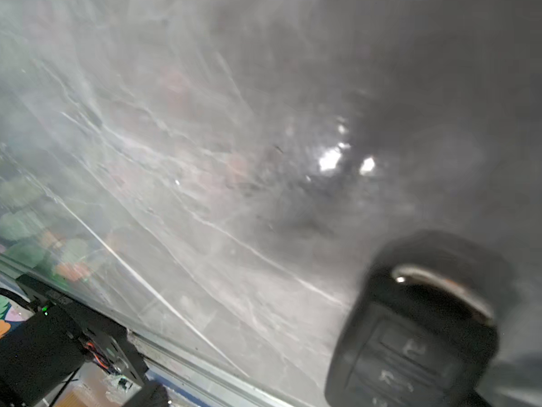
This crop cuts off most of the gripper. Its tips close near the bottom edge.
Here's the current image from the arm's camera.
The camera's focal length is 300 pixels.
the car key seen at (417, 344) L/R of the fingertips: Right
